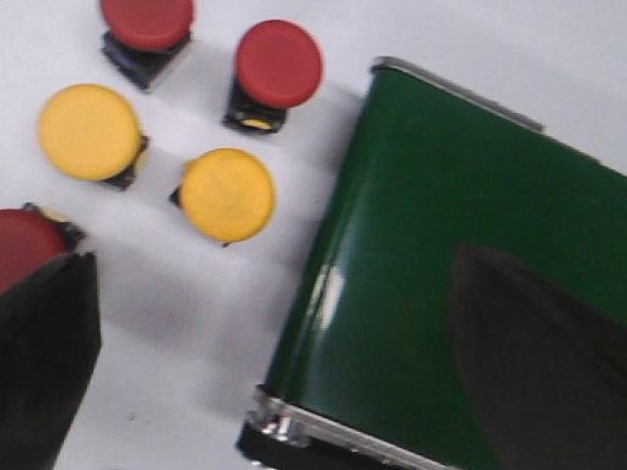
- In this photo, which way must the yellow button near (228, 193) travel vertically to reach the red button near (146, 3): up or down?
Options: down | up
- up
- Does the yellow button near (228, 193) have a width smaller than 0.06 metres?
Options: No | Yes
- Yes
